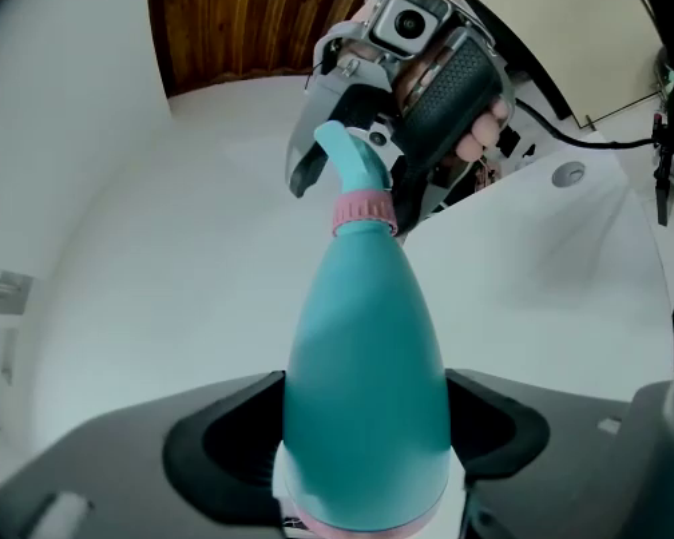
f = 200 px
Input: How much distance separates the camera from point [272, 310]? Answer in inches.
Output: 44.3 inches from the camera.
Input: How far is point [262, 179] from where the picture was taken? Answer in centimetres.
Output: Approximately 124.9 centimetres.
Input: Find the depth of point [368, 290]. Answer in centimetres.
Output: Roughly 6.8 centimetres.
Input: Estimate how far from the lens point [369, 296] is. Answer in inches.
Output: Maybe 2.7 inches.
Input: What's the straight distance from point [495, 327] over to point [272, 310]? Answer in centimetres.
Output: It's about 108.6 centimetres.
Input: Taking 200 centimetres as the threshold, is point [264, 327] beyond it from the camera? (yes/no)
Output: No.
